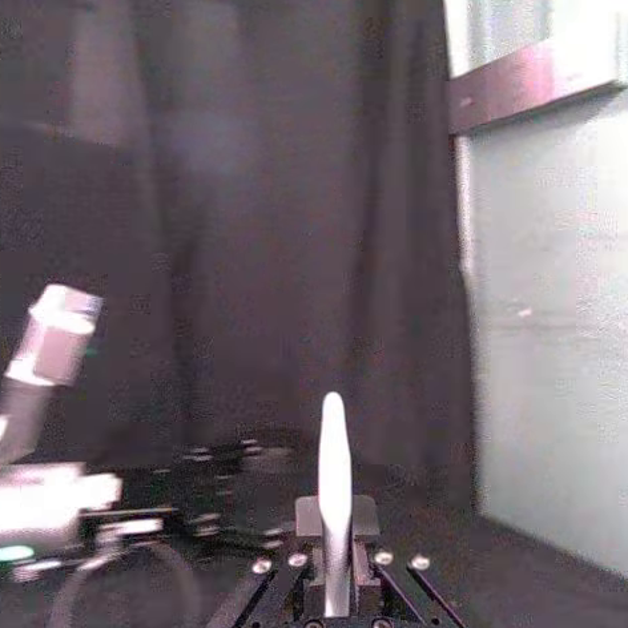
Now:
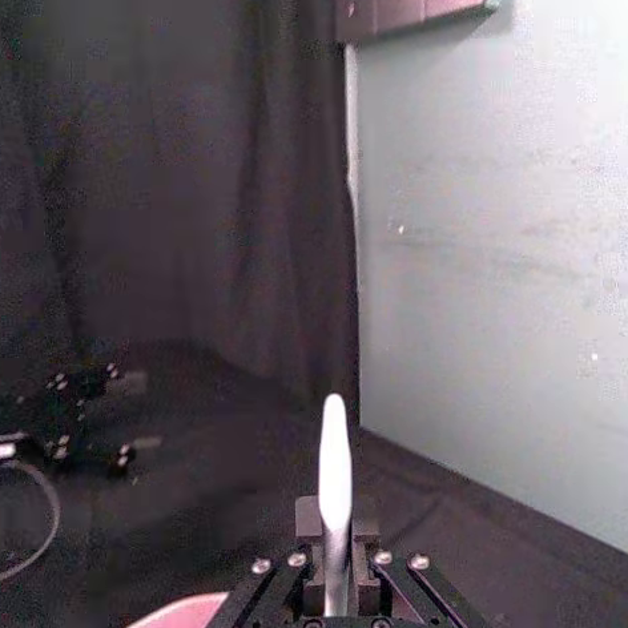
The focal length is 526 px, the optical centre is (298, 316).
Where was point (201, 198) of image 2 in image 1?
[315, 284]
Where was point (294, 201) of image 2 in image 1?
[408, 285]
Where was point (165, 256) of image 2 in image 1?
[278, 340]
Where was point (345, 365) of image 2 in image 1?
[462, 454]
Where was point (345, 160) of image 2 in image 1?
[459, 246]
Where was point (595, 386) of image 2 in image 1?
out of view
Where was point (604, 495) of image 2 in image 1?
out of view
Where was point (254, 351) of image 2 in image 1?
[365, 442]
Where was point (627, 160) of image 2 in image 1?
out of view
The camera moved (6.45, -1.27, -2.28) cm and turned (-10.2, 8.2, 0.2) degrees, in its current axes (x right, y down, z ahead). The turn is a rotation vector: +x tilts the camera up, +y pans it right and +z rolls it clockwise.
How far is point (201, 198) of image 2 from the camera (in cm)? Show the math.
Same point in image 1: (315, 284)
Lens distortion: small
Corrected for the turn = (315, 284) rotated by (10.2, -8.2, -0.2) degrees = (238, 187)
Parallax in x = 238 - 201 = 37 px
Pixels from centre = 238 - 298 = -60 px
Depth = (focal length * move right - pixels from centre * move ahead) / parallax = (526 * 6.45 - (-60) * (-2.28)) / 37 = (3392.7 - 136.8) / 37 = 3255.9 / 37 = 88.0 cm
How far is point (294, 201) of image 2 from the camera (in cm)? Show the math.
Same point in image 1: (408, 285)
Lens distortion: small
Corrected for the turn = (408, 285) rotated by (10.2, -8.2, -0.2) degrees = (333, 190)
Parallax in x = 333 - 294 = 39 px
Pixels from centre = 333 - 298 = 35 px
Depth = (focal length * move right - pixels from centre * move ahead) / parallax = (526 * 6.45 - 35 * (-2.28)) / 39 = (3392.7 - (-79.8)) / 39 = 3472.5 / 39 = 89.0 cm
